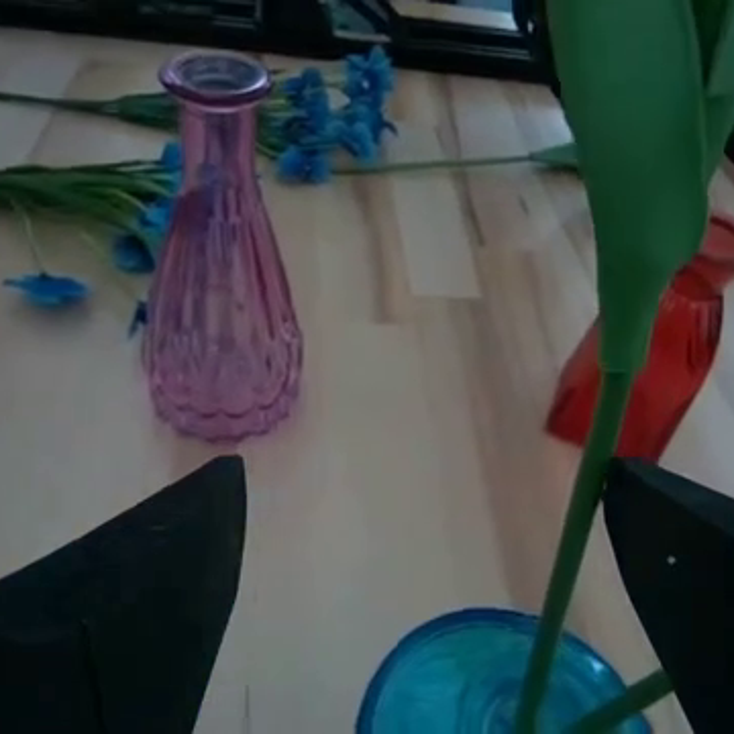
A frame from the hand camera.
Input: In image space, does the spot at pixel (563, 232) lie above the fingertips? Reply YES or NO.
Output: YES.
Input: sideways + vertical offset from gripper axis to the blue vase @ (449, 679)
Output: You'd move 0.007m to the right and 0.061m down.
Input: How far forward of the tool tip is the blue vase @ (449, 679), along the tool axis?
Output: 0.018m along the approach axis.
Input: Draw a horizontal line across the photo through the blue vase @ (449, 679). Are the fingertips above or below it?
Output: In the photo, the fingertips are above the blue vase @ (449, 679).
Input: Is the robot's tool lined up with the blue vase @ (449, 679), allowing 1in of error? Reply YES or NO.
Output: NO
